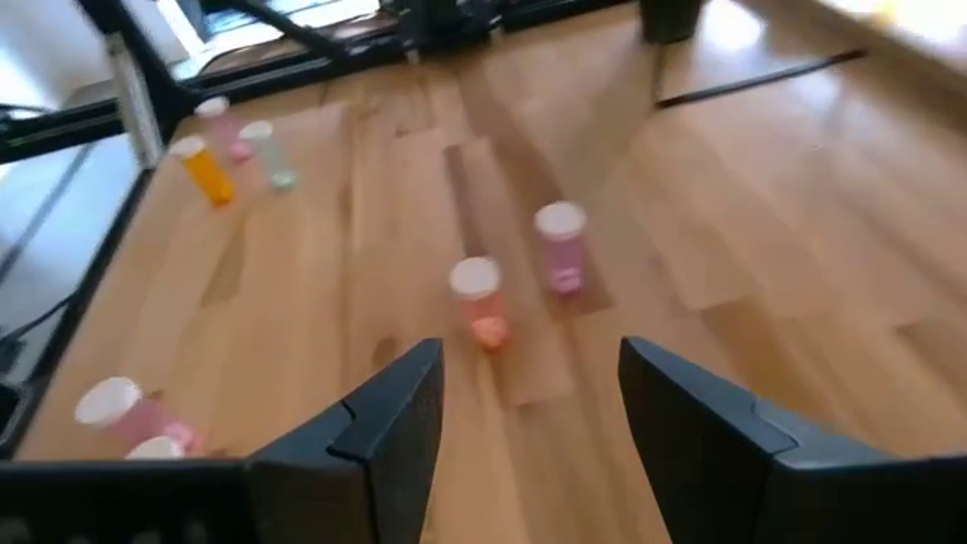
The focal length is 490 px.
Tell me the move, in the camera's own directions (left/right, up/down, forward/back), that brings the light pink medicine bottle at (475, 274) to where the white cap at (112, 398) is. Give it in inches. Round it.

left 8 inches / down 3 inches / back 1 inch

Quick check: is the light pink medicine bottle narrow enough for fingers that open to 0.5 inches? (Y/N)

N

